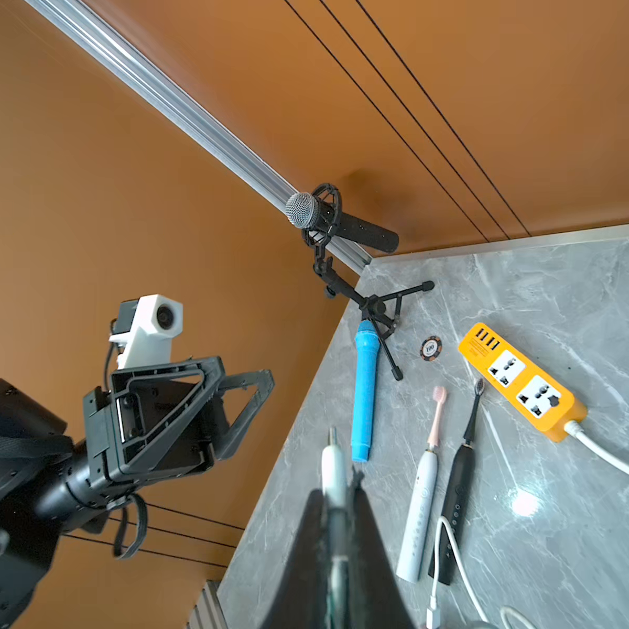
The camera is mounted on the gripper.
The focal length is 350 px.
Prompt: Suppose the blue microphone at <367, 342> and the black electric toothbrush at <462, 470> switched positions. On which side of the blue microphone at <367, 342> would the black electric toothbrush at <462, 470> then be, left or right?
Response: Left

Prompt: Suppose both were swapped for identical balls at the same spots. Which ball would appear tinier, the blue microphone at <367, 342> or the orange power strip at <545, 402>?
Response: The blue microphone

Prompt: Would the black electric toothbrush at <462, 470> get closer to the centre if the camera's view shifted right?
Response: Yes

Prompt: If this photo were printed on thin paper and viewed from the printed side, on which side would the poker chip at <430, 348> be: right or left?
Response: Right

Prompt: Would pulling the orange power strip at <545, 402> to the left bring it closer to the centre of the photo?
Response: Yes

Prompt: Pushing the orange power strip at <545, 402> in a straight line until it touches the blue microphone at <367, 342>: which way does the orange power strip at <545, 402> travel in the camera's view, left or right?
Response: Left

